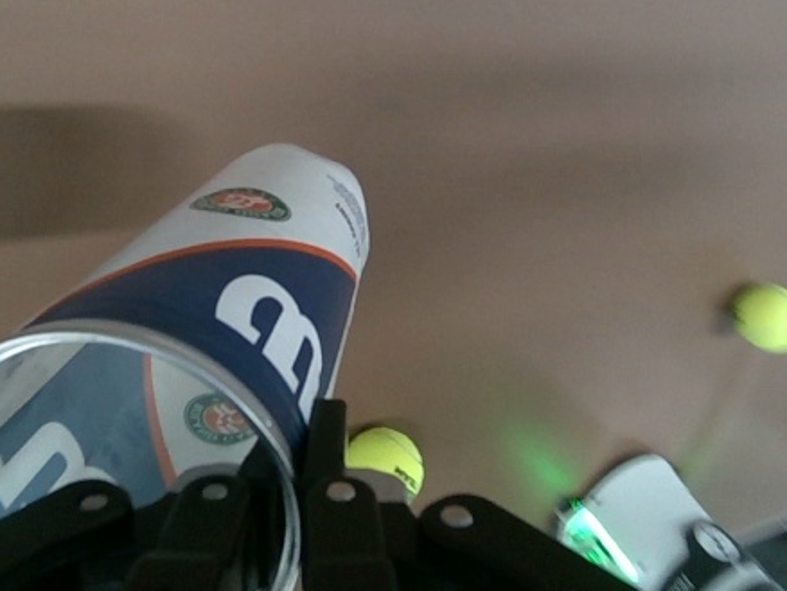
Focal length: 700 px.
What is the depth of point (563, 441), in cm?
72.1
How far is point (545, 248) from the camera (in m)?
0.588
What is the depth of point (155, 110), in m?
0.406
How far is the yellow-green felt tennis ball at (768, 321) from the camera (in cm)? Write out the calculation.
Actual size: about 6.5 cm
Opposite edges: (756, 346), (785, 290)
Size in the image = sqrt((785 - 756)^2 + (346 - 290)^2) = 63 px
Distance = focal length * actual size / size in the image = 700 * 6.5 / 63 = 72.2 cm
